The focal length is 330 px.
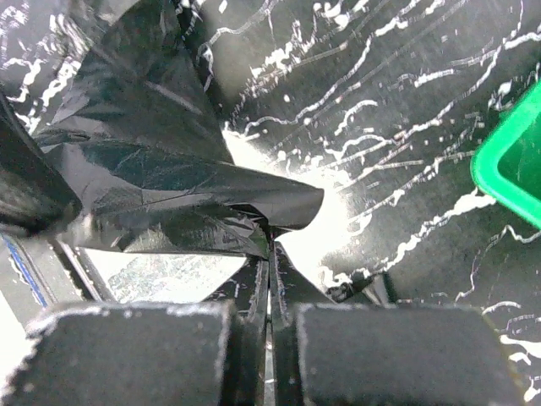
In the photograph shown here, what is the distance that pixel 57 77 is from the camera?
0.36 m

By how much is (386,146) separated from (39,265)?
1.405ft

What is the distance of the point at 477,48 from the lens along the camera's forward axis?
9.33 inches

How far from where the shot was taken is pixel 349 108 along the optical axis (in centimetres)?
27.1

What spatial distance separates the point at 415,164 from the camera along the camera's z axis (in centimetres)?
26.0

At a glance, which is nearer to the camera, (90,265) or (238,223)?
(238,223)

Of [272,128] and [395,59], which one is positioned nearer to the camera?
[395,59]

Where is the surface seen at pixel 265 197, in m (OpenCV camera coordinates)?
(-0.003, -0.003, 0.123)

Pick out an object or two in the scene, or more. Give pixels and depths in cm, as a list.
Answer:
- green tray (507,165): 23.8 cm
- trash bags (161,178): 12.4 cm

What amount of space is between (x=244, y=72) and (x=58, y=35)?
22.7 centimetres

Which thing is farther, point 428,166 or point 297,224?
point 428,166

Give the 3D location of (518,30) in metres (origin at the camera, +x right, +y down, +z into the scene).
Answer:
(0.170, -0.122, 0.228)

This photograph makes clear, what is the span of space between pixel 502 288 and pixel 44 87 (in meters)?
0.49

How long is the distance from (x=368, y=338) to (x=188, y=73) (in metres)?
0.31

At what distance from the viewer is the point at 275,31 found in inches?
11.08

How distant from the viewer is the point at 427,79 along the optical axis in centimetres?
25.0

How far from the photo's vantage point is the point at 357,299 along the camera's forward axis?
0.938ft

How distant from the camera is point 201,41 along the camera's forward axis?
0.999 ft
